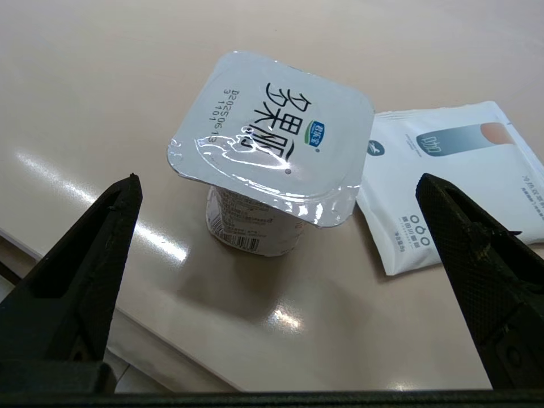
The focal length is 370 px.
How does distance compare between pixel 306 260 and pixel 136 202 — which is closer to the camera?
pixel 136 202

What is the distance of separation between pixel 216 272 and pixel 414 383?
9.2 centimetres

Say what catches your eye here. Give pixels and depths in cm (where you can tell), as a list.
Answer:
- cup (272,136): 12.1 cm
- flat white sachet (466,187)

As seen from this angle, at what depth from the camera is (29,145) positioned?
0.577 ft

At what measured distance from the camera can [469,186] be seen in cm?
20.2

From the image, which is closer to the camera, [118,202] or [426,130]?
[118,202]

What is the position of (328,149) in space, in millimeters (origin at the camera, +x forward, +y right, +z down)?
(122, 18, -18)

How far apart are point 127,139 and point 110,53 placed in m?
0.071

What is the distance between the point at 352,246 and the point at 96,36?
0.662 feet

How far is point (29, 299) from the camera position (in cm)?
6.9

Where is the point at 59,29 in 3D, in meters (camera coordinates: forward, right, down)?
(0.224, -0.134, -0.110)

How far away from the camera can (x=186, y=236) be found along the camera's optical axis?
0.165 m

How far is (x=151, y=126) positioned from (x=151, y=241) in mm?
69

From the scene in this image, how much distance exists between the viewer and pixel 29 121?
18.3cm

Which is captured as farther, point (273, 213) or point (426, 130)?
point (426, 130)

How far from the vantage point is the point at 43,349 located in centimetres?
6.0

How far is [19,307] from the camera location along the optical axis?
6.7cm

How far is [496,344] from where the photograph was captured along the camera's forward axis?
85 millimetres
